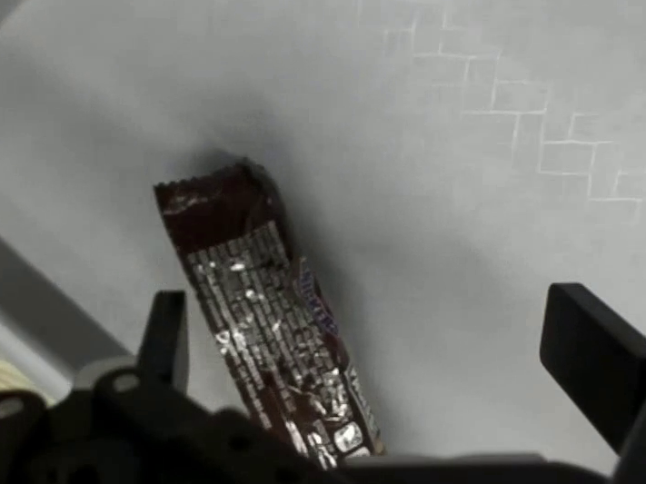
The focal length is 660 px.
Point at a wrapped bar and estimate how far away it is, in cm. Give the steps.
Pixel: (272, 320)
Opposite edges: (215, 341), (321, 295)
Size in the image = sqrt((321 - 215)**2 + (341 - 295)**2) = 116 px
True size ~ 3.4 cm
Distance = focal length * true size / size in the image = 660 * 3.4 / 116 = 19.3 cm
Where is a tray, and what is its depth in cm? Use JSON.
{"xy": [563, 100], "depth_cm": 19.0}
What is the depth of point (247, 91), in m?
0.19
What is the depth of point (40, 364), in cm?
19.4
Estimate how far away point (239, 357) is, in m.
0.18
